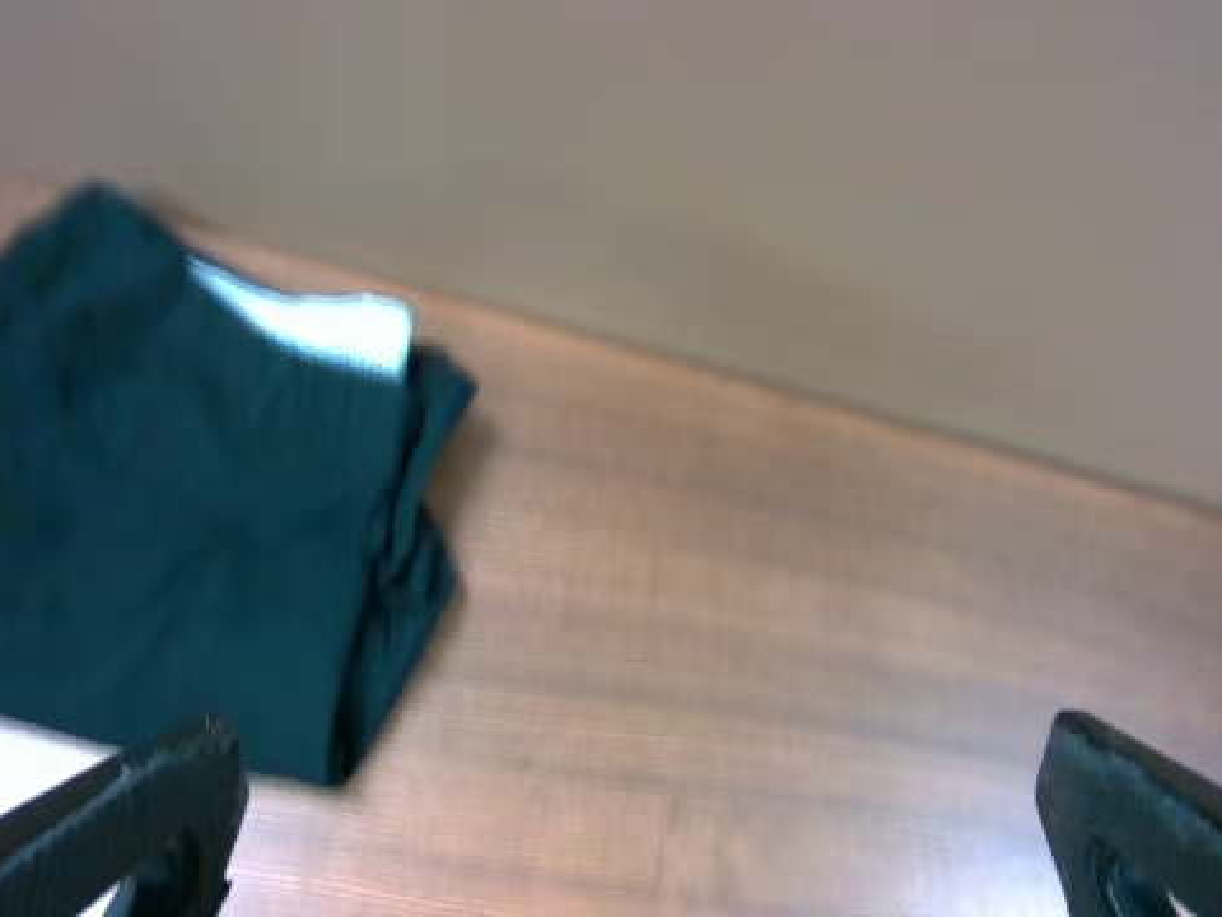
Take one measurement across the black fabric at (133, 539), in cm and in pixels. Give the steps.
Real size ≈ 22.0 cm
Edge pixels: (42, 725), (241, 321)
Apparent size = √((241 - 42)² + (725 - 321)²) = 450 px
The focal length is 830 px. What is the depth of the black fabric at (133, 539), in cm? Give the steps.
Depth = focal length × real size / apparent size = 830 × 22.0 / 450 = 40.6 cm
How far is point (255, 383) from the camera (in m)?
0.44
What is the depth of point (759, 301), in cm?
50.5
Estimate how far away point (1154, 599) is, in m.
0.60
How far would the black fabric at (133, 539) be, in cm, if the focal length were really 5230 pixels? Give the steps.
Depth = focal length × real size / apparent size = 5230 × 22.0 / 450 = 255.7 cm
